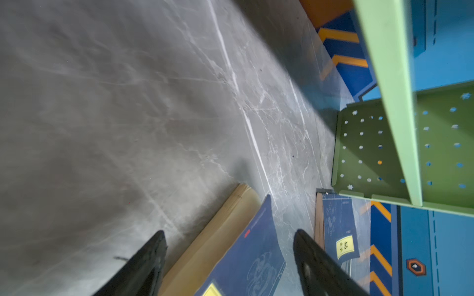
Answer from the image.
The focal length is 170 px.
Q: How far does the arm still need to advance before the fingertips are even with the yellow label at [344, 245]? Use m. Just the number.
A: 0.166
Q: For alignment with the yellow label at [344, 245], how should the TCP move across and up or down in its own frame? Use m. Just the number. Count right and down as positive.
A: (0.250, 0.254)
